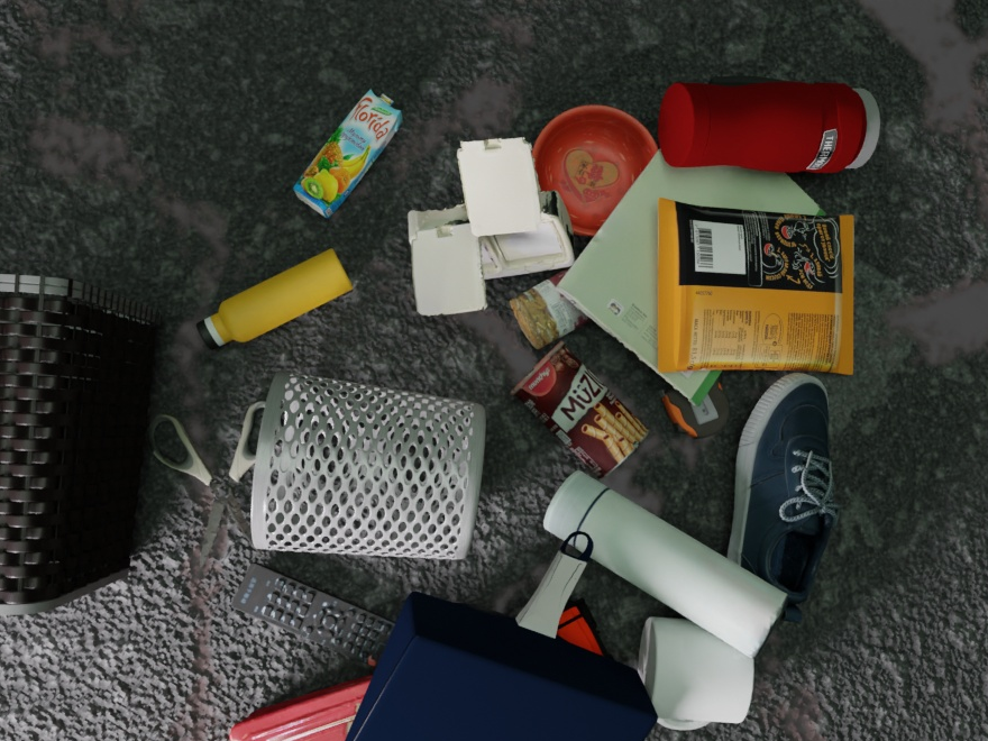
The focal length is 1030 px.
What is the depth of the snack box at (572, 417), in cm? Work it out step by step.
Opposite edges: (534, 366), (627, 458)
Actual size ≈ 12.4 cm
Size in pixels = √((627 - 534)² + (458 - 366)²) = 131 px
Depth = focal length × actual size / size in pixels = 1030 × 12.4 / 131 = 97.5 cm
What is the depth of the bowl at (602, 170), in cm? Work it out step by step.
Opposite edges: (648, 130), (572, 232)
Actual size ≈ 12.4 cm
Size in pixels = √((648 - 572)² + (232 - 130)²) = 127 px
Depth = focal length × actual size / size in pixels = 1030 × 12.4 / 127 = 100.6 cm
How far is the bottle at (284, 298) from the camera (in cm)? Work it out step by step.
Opposite edges: (201, 338), (344, 268)
Actual size ≈ 15.0 cm
Size in pixels = √((344 - 201)² + (338 - 268)²) = 159 px
Depth = focal length × actual size / size in pixels = 1030 × 15.0 / 159 = 97.2 cm
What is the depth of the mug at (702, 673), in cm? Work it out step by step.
Opposite edges: (636, 669), (753, 669)
Actual size ≈ 11.0 cm
Size in pixels = 753 - 636 = 117 px
Depth = focal length × actual size / size in pixels = 1030 × 11.0 / 117 = 96.8 cm
